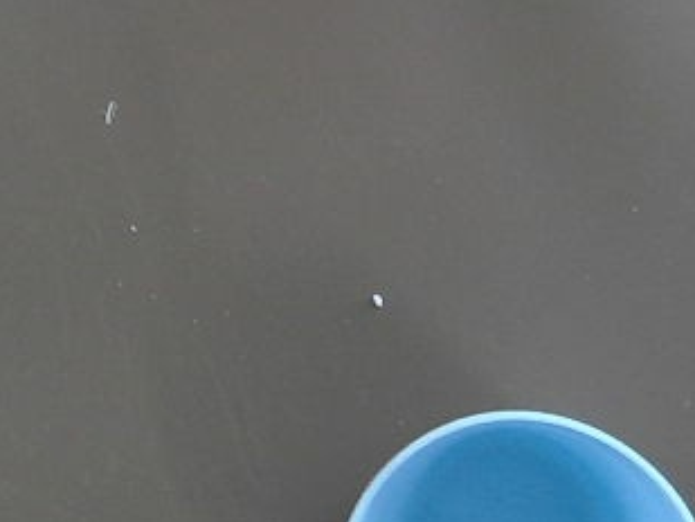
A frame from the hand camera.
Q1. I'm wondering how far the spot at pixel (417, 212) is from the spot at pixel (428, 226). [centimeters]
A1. They're about 0.5 centimeters apart.

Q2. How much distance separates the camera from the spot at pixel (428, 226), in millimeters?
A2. It's about 294 millimeters away.

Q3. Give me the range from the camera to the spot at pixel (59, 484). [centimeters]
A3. 29.8 centimeters, roughly.

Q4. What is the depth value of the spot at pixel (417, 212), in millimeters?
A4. 294 millimeters, roughly.

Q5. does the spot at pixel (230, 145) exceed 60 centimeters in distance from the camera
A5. Nope

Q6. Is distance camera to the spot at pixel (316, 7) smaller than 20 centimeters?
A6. Nope

